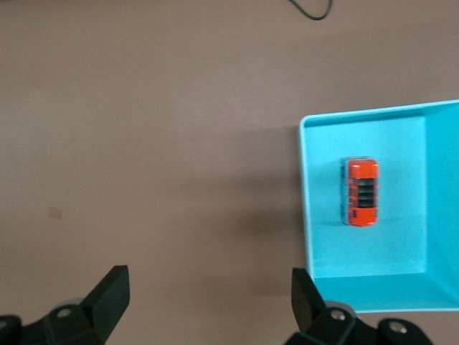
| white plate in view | False |
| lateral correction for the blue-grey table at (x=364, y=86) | No blue-grey table visible |
